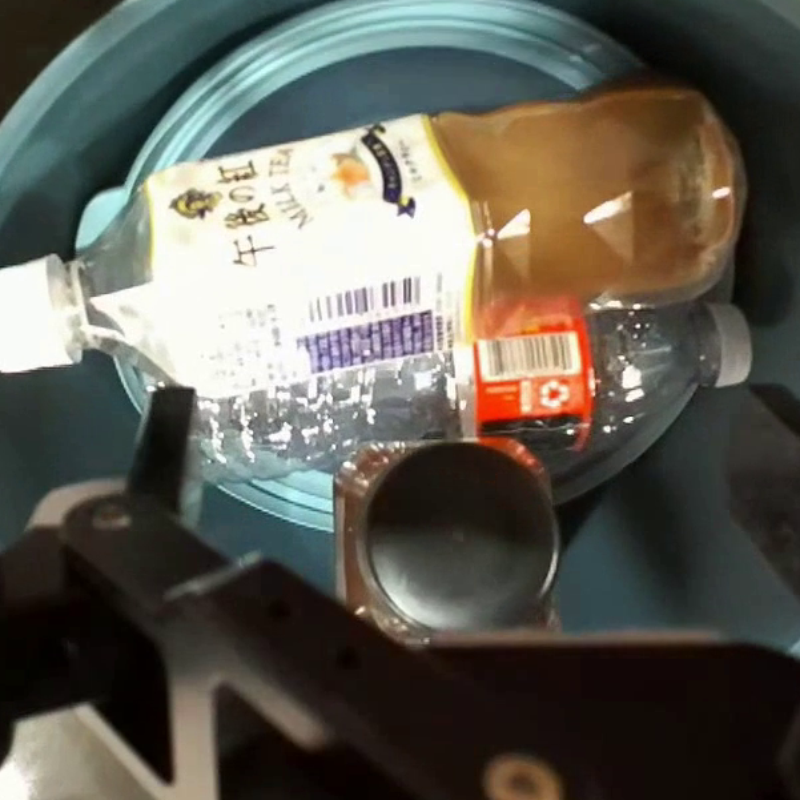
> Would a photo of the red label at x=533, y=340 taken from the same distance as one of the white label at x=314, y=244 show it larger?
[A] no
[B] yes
A
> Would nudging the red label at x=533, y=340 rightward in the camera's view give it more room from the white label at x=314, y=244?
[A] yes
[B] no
A
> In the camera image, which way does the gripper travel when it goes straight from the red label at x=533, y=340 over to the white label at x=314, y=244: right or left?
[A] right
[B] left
B
